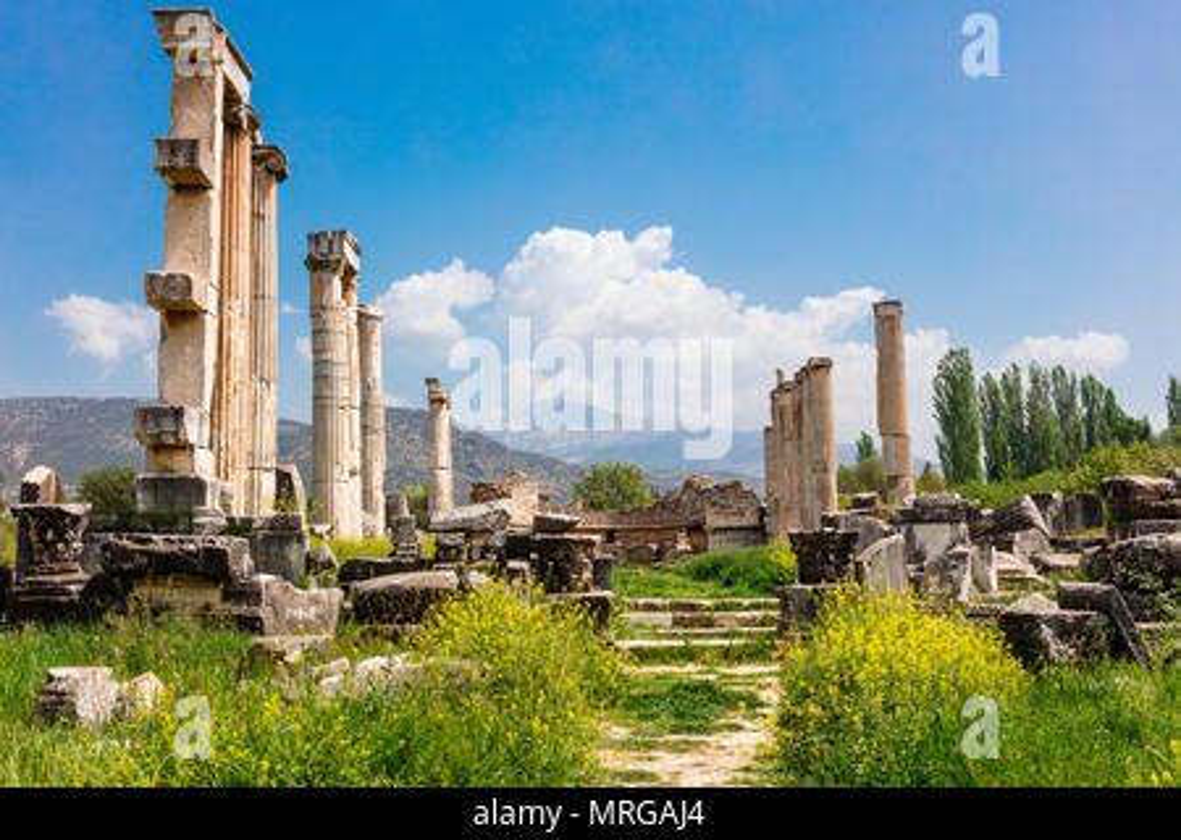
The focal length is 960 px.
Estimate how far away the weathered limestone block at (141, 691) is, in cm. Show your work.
Endpoints: (118, 694), (165, 694)
True size ≈ 29.2 cm
Size in the image = 165 − 118 = 47 px
Distance = focal length × true size ÷ size in the image = 960 × 29.2 ÷ 47 = 596.4 cm
